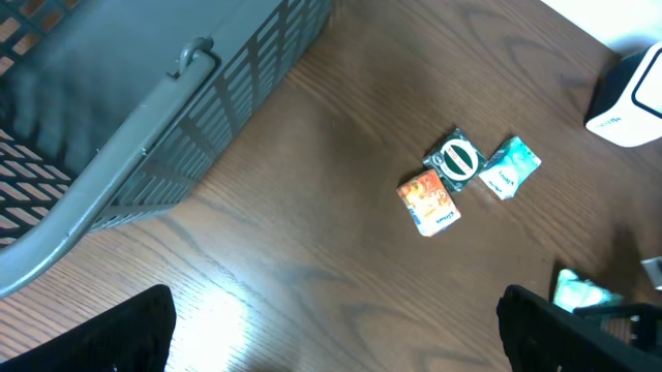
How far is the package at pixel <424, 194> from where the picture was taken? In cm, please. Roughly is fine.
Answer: Around 43 cm.
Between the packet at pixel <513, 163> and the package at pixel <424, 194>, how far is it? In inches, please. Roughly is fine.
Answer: 5 in or so.
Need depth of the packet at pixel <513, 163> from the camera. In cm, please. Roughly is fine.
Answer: 45 cm or so.
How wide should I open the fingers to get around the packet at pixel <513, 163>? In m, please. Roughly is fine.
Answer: Maybe 0.05 m.
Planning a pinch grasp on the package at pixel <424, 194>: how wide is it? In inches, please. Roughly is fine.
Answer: About 2 in, judging by the image.
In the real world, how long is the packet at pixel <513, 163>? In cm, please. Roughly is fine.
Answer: 8 cm or so.
